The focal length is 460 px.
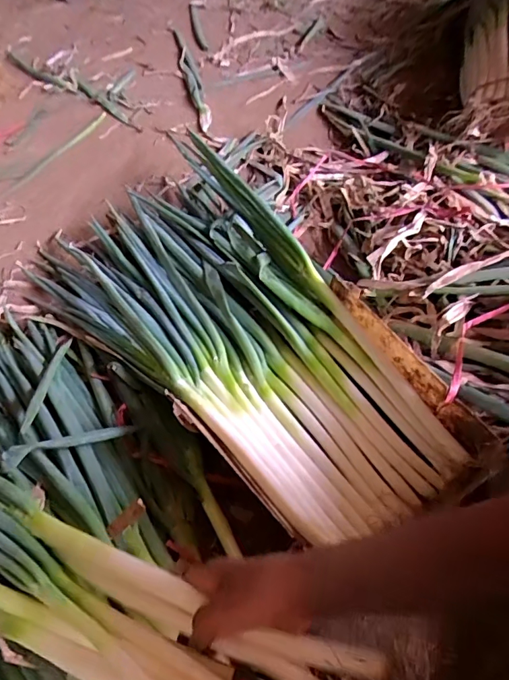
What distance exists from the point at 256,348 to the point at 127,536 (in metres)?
0.350

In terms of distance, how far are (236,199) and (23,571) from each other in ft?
2.300

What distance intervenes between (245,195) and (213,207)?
0.179 m

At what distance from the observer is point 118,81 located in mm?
1539

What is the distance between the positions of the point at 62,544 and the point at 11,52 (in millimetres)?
1919

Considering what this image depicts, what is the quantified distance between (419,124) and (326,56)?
677 millimetres

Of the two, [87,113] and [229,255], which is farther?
[87,113]

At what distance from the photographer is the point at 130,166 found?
4.321 ft

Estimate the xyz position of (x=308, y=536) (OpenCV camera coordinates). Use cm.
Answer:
(6.7, 24.3, 56.7)

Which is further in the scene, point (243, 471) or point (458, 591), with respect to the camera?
point (243, 471)

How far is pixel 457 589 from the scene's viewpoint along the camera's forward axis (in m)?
0.319

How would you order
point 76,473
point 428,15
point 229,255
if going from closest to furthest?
point 76,473, point 229,255, point 428,15

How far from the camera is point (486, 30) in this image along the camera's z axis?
1171 mm

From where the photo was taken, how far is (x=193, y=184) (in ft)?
3.770

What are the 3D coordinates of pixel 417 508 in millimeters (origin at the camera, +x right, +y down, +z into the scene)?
(222, 229, 625)

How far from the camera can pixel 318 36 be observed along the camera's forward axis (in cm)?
170.5

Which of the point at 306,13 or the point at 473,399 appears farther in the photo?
the point at 306,13

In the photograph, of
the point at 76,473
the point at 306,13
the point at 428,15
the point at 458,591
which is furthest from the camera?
the point at 306,13

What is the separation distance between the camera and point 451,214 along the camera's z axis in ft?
2.899

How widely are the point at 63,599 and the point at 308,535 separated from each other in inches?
11.25

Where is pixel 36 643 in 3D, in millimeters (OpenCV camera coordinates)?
(-196, 272, 406)

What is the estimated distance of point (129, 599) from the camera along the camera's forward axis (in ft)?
1.338

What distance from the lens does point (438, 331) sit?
0.708 metres
